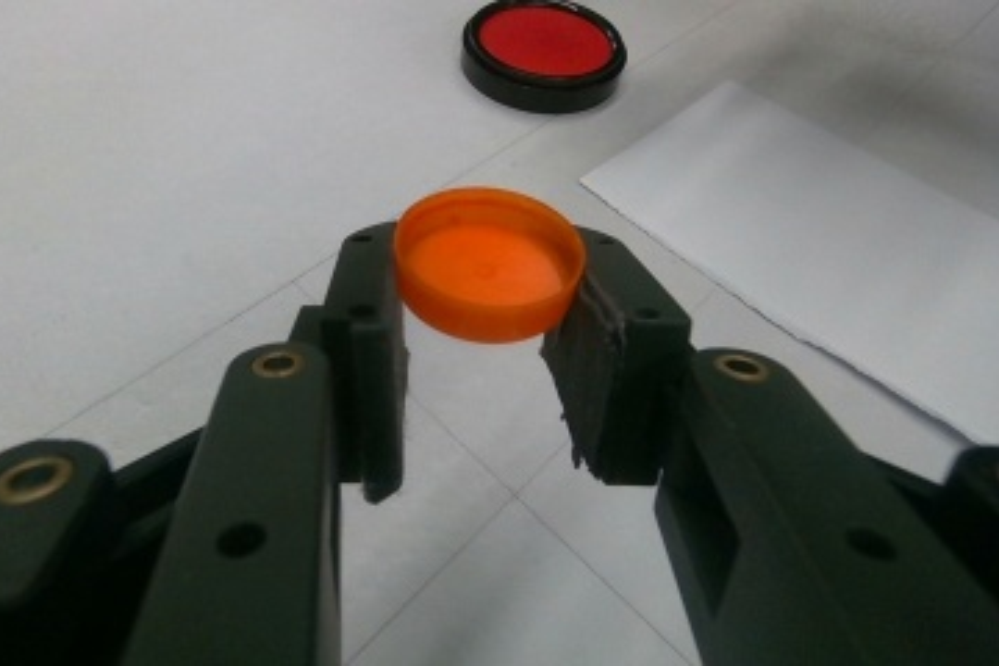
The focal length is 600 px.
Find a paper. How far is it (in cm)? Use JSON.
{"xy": [861, 256], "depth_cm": 20.7}
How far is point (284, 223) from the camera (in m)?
0.200
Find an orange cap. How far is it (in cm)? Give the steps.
Location: (489, 256)
Edge pixels: (398, 265), (584, 265)
Span in the image = 584 − 398 = 186 px
Physical span ≈ 3.1 cm
Depth = focal length × physical span / span in the image = 600 × 3.1 / 186 = 10.0 cm
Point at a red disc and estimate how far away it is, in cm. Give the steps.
Location: (545, 40)
Edge pixels: (481, 41), (609, 41)
Span in the image = 609 − 481 = 128 px
Physical span ≈ 5.5 cm
Depth = focal length × physical span / span in the image = 600 × 5.5 / 128 = 25.8 cm
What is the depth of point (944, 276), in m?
0.204
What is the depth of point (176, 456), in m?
0.075
